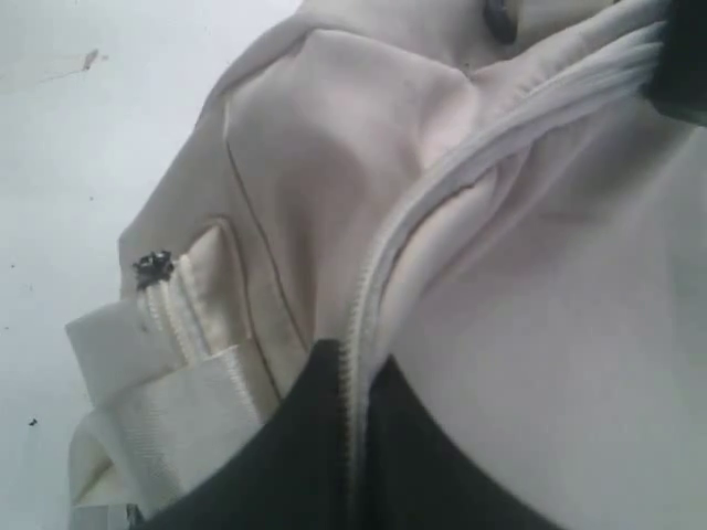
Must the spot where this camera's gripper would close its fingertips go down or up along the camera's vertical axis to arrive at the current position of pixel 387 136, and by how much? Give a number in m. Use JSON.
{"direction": "up", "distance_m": 0.058}

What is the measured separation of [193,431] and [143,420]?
0.015m

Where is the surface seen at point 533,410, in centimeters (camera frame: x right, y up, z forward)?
(5.9, -5.5, 17.9)

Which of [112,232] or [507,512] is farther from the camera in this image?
[112,232]

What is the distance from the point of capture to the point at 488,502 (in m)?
0.065

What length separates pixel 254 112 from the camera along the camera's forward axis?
14.2 cm

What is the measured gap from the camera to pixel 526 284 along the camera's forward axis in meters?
0.181

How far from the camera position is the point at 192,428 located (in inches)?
5.46

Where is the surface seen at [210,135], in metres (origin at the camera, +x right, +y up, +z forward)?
(-0.039, 0.030, 0.152)

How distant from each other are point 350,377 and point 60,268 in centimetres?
23.2

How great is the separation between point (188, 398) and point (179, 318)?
0.066 feet

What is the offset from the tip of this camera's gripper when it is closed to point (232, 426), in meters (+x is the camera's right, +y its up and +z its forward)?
(-0.029, -0.014, 0.017)

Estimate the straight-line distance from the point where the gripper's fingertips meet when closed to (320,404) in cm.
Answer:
3.2

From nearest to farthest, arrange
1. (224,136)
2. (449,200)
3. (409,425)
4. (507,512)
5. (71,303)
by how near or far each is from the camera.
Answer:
(507,512) < (409,425) < (449,200) < (224,136) < (71,303)

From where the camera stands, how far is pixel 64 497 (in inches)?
9.81

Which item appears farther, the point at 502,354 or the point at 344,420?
the point at 502,354

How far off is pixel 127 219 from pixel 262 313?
0.580 feet

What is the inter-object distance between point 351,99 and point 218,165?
0.137ft

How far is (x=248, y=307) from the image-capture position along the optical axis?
0.476ft

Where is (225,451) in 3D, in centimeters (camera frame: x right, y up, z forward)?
(-3.2, -5.2, 13.7)

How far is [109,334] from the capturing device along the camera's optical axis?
0.501 ft

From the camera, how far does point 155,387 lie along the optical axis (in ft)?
0.464

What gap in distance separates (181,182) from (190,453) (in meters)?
0.074

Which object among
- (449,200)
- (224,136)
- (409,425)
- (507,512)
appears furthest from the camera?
(224,136)

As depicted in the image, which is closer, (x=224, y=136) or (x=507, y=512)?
(x=507, y=512)

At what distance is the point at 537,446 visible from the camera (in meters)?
0.179

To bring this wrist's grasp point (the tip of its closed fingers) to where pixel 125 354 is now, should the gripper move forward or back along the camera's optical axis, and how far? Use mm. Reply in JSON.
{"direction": "forward", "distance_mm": 28}
